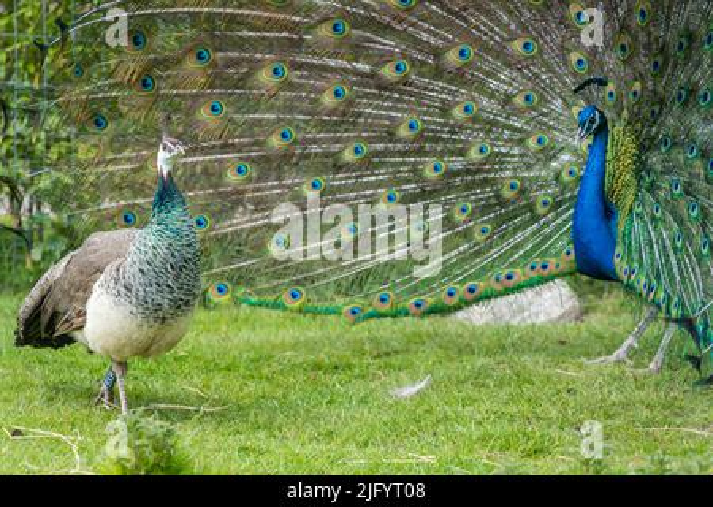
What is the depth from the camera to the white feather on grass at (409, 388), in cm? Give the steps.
Edges: (392, 395), (431, 379)
Physical size across the view ≈ 19.6 cm
Size in the image = sqrt((431 - 392)^2 + (395 - 379)^2) = 42 px
Focal length ≈ 1190 px
Depth = focal length * physical size / size in the image = 1190 * 19.6 / 42 = 555.3 cm
